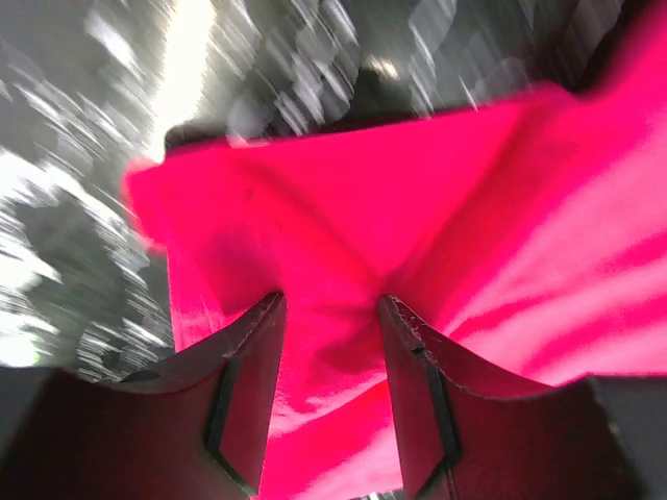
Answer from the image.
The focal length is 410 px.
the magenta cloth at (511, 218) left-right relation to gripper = right
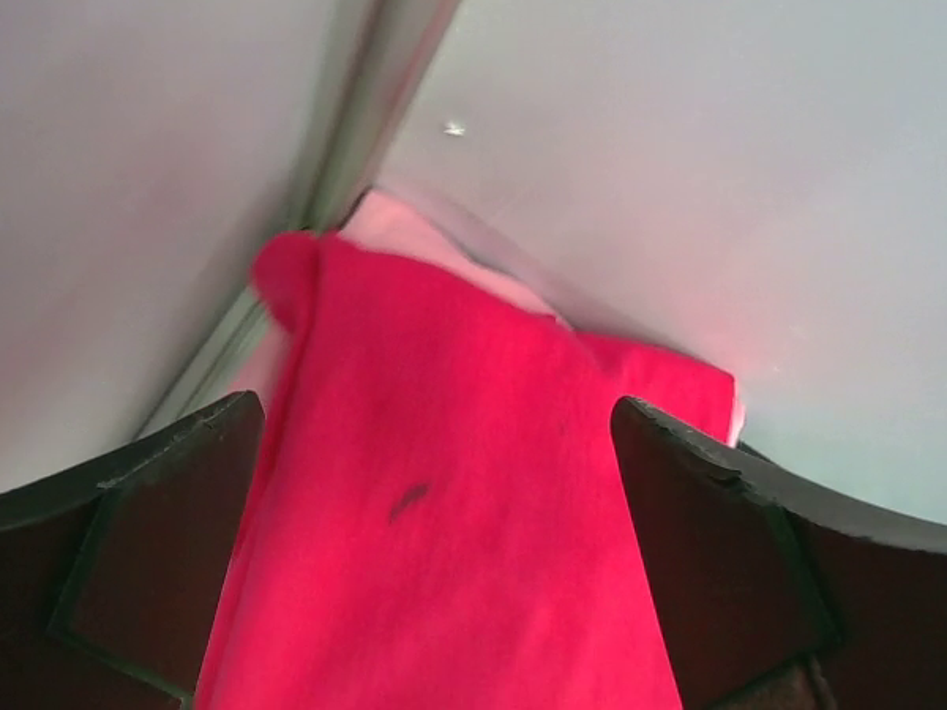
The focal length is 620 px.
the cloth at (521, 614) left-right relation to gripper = right
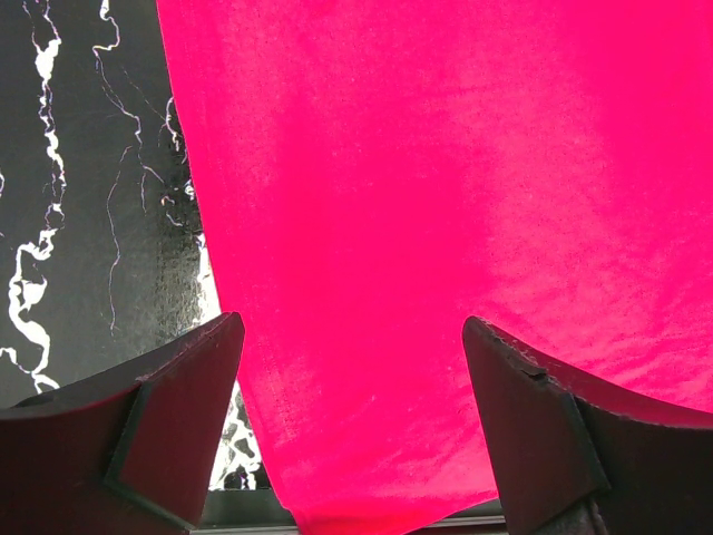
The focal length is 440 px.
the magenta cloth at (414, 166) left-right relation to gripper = right
